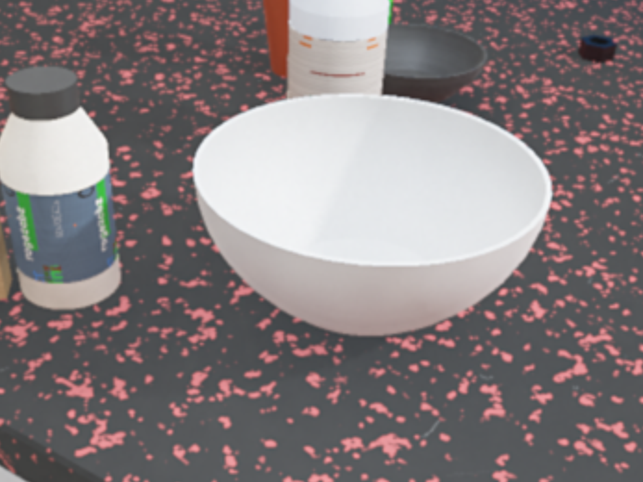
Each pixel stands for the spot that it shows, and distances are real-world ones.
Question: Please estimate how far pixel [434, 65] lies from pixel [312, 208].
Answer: 25.1 centimetres

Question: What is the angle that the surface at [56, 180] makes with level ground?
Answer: 89°

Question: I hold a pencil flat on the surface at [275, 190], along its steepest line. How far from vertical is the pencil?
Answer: 36°

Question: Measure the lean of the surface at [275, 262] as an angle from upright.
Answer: 7°

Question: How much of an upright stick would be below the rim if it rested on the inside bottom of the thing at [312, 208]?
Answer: 6.5 centimetres

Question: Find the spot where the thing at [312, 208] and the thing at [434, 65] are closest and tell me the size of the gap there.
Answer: 12.7 centimetres

